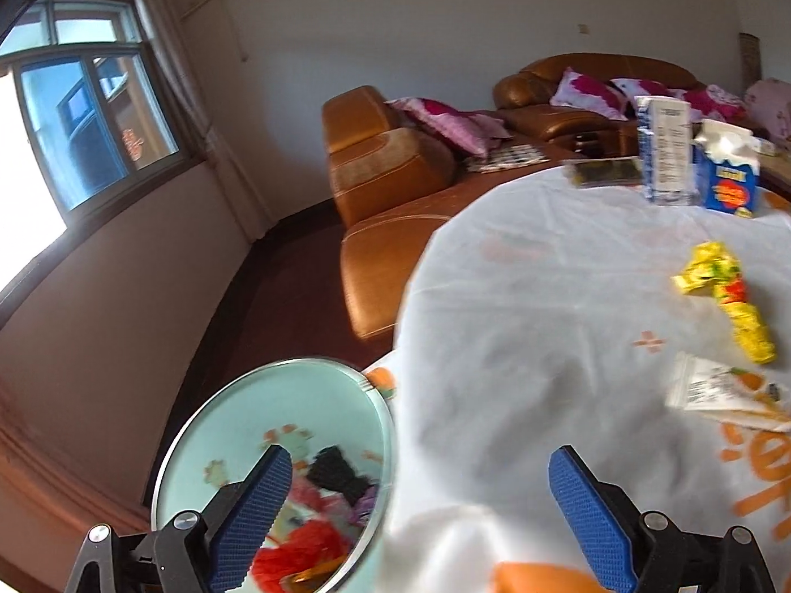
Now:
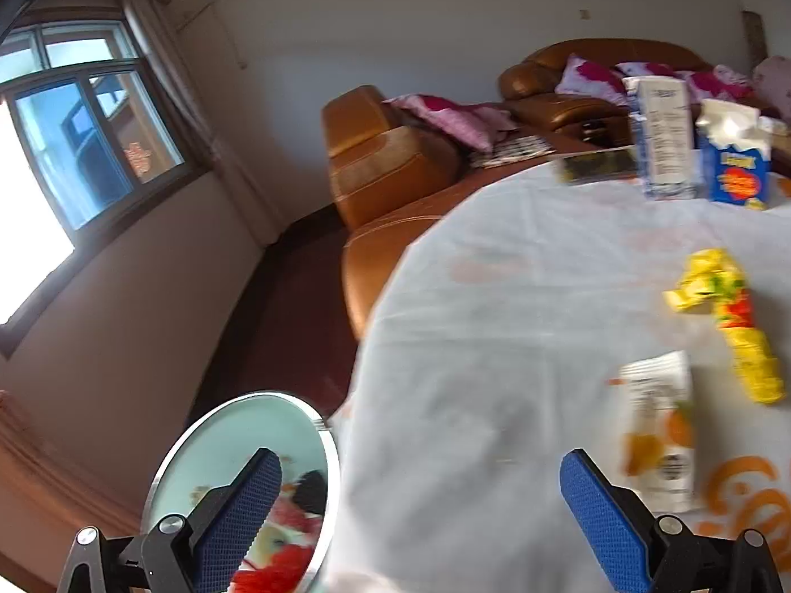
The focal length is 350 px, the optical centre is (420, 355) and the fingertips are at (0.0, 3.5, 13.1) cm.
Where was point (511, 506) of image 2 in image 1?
[575, 437]
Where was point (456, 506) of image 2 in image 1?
[528, 438]
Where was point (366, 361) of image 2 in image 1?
[410, 325]
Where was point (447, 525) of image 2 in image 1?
[525, 454]
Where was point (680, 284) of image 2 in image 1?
[686, 270]
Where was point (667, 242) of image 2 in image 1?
[670, 239]
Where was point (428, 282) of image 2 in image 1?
[462, 260]
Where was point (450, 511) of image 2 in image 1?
[524, 443]
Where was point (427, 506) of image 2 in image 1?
[503, 438]
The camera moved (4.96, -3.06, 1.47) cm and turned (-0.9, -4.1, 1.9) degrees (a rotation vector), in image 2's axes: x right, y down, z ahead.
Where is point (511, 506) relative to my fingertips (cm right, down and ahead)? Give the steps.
In image 1: (575, 437)
Lens distortion: too large to triangulate
Estimated depth ≈ 13.7 cm
Right of the camera ≈ 3.9 cm
Down from the camera ≈ 6.5 cm
From the fingertips = (right, down, depth) - fingertips = (3.9, 6.5, 13.7) - (0.0, 3.5, 13.1) = (3.9, 3.0, 0.6) cm
Is that point where the fingertips would close? no
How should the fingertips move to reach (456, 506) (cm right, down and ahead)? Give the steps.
In image 1: (528, 438)
Lens distortion: small
Without the rotation = (528, 438) rotated by (0.9, 4.1, -1.9) degrees = (558, 430)
Shift in x = 558 - 456 = 102 px
Pixels from centre = 558 - 420 = 138 px
Depth = (focal length × move right - pixels from centre × move ahead) / shift = (350 × 4.96 - 138 × 1.47) / 102 = (1736 - 202.86) / 102 = 1533.14 / 102 = 15.0 cm
Right of the camera ≈ 1.7 cm
Down from the camera ≈ 7.0 cm
From the fingertips = (right, down, depth) - fingertips = (1.7, 7.0, 15.0) - (0.0, 3.5, 13.1) = (1.7, 3.5, 1.9) cm
Is that point where the fingertips would close? no
